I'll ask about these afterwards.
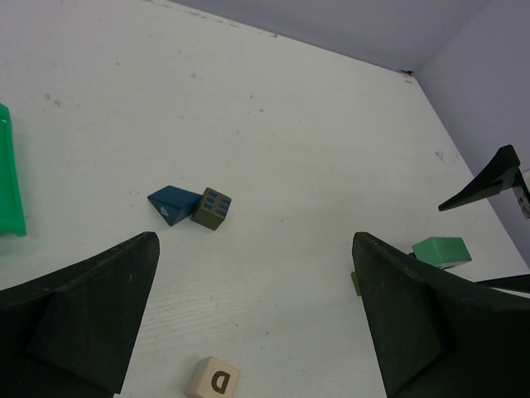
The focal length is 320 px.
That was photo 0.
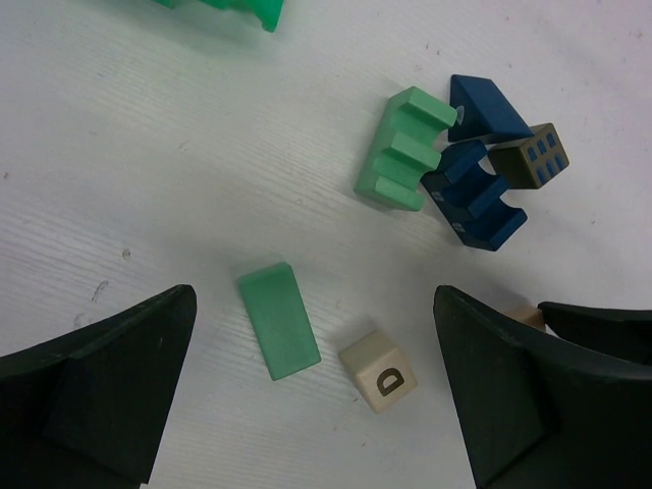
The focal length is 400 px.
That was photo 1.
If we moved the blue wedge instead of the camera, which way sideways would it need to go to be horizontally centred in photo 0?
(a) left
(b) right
(b)
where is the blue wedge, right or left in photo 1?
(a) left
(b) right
(b)
